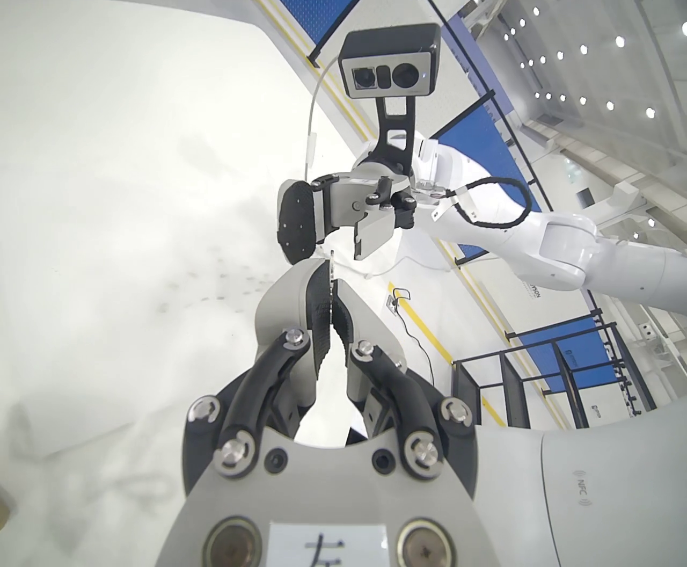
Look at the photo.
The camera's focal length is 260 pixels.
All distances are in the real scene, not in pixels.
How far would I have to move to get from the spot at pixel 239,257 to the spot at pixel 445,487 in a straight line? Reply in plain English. The 3D distance between the spot at pixel 239,257 and the spot at pixel 445,487 comes to 27.5 centimetres.
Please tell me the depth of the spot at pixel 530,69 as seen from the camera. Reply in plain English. The distance from the camera to the spot at pixel 530,69 is 406.4 centimetres.
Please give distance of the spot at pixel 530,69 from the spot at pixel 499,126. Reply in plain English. Between the spot at pixel 530,69 and the spot at pixel 499,126, the distance is 315.3 centimetres.
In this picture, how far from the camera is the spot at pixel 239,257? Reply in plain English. The photo places the spot at pixel 239,257 at a depth of 28.5 centimetres.
